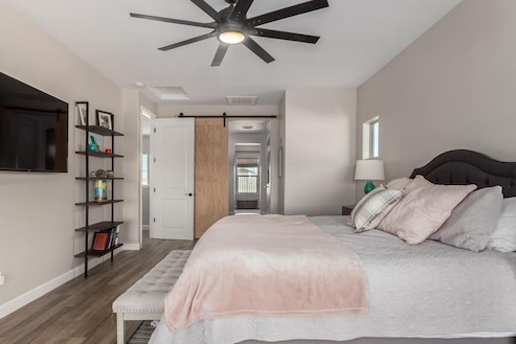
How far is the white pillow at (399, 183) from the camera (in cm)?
257.2
